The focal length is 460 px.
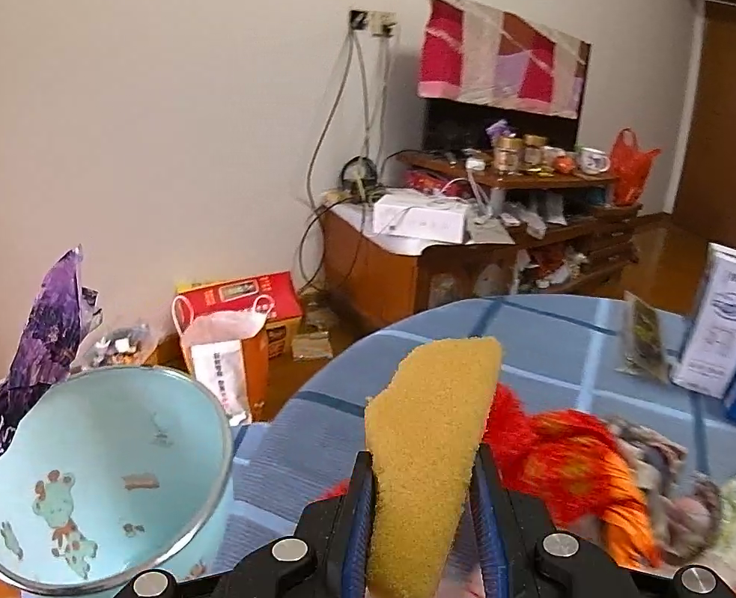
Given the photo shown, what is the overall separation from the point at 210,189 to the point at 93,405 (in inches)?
42.95

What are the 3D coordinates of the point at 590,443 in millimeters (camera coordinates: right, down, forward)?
(95, 61, 176)

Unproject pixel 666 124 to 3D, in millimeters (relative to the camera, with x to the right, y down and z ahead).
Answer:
(2280, -1452, 2907)

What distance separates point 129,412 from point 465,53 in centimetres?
148.2

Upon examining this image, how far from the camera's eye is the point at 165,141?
1.20 meters

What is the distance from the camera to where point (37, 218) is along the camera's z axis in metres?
1.05

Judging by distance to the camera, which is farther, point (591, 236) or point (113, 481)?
point (591, 236)

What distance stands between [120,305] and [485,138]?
54.93 inches

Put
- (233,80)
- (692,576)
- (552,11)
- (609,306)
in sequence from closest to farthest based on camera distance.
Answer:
(692,576)
(609,306)
(233,80)
(552,11)

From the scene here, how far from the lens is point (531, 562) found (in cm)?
6.6

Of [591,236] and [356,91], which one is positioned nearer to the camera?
[356,91]

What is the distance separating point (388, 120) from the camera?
5.211 feet

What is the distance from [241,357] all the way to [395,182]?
929 mm

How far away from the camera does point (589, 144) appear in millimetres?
2383

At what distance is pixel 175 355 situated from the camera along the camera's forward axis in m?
1.39

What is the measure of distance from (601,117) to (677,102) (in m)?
1.34

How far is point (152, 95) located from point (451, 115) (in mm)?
982

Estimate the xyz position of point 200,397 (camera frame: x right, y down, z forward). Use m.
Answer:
(-0.136, 0.075, 0.350)

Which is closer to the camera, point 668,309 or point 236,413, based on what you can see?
point 236,413

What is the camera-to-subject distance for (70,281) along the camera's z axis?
0.814 ft

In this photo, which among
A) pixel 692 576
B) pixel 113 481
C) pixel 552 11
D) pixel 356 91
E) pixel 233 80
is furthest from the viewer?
pixel 552 11

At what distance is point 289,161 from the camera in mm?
1452

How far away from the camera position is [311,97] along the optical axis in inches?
54.93
